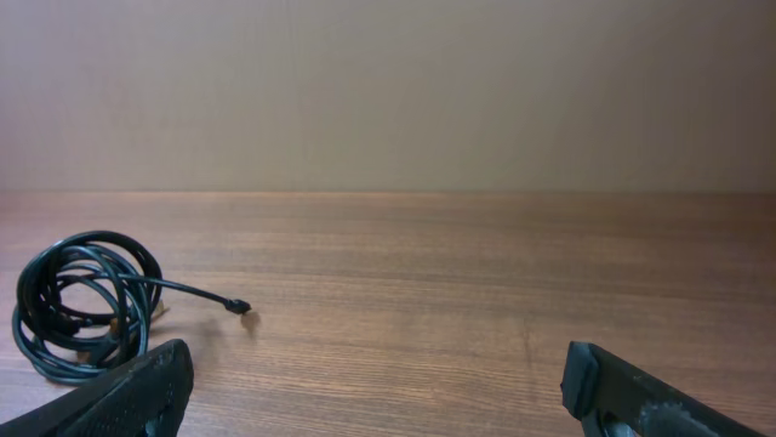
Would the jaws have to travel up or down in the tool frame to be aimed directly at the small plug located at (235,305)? Down.
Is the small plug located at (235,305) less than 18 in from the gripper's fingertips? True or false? True.
